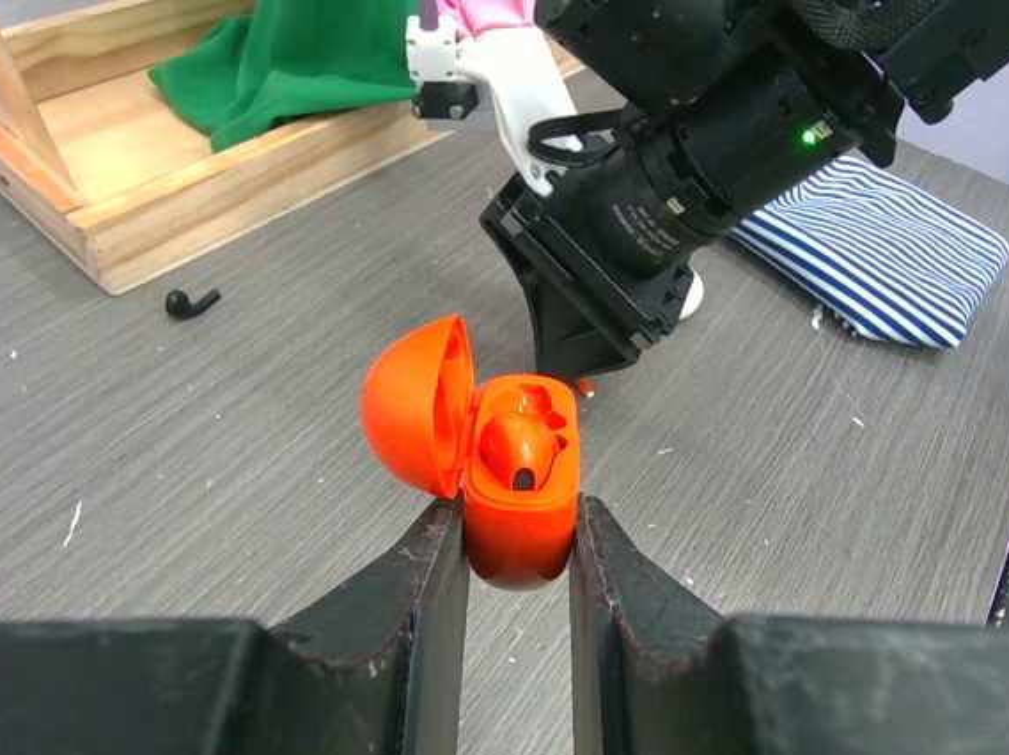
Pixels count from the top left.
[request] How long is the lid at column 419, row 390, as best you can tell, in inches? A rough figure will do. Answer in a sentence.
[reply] The maximum extent of the lid at column 419, row 390 is roughly 1 in.
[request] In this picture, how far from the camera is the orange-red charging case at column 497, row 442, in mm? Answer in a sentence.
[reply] From the lens, the orange-red charging case at column 497, row 442 is about 120 mm away.
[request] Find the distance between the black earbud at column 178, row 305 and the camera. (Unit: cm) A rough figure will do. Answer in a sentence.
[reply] In this image, the depth of the black earbud at column 178, row 305 is roughly 40 cm.
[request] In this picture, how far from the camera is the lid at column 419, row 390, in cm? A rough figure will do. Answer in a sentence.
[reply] Relative to the camera, the lid at column 419, row 390 sits at a depth of 11 cm.
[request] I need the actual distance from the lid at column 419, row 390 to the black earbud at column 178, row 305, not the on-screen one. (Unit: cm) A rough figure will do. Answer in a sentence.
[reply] From the lid at column 419, row 390 to the black earbud at column 178, row 305 it is 34 cm.
